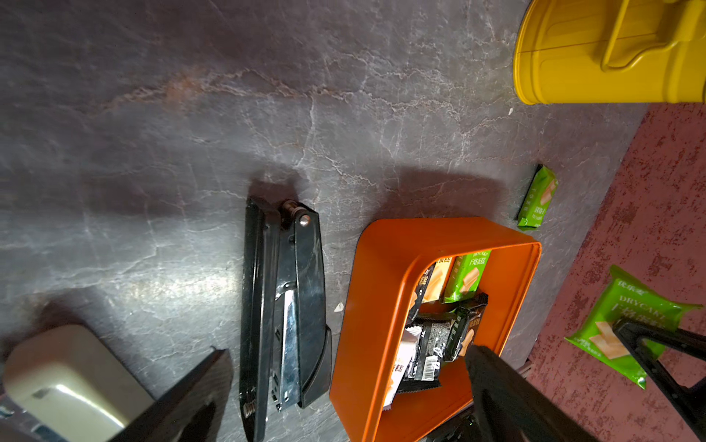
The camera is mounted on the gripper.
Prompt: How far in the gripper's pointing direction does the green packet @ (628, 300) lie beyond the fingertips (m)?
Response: 0.090 meters

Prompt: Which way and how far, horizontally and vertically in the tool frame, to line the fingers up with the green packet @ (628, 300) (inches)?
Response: right by 8.9 inches, then down by 2.3 inches

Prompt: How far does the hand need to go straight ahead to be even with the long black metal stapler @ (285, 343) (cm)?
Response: 4.4 centimeters

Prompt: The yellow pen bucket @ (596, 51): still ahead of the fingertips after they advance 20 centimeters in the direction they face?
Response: no

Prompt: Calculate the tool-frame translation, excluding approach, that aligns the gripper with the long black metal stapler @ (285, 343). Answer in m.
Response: left by 0.041 meters, then down by 0.048 meters

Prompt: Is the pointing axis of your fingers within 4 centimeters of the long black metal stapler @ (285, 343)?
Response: no

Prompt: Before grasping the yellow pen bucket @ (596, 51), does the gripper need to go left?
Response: no

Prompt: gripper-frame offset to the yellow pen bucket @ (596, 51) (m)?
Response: right by 0.175 meters, then up by 0.108 meters, then forward by 0.144 meters

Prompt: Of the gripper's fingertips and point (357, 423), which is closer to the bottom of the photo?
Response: point (357, 423)

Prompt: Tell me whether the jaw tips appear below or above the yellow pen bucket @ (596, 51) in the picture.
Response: below

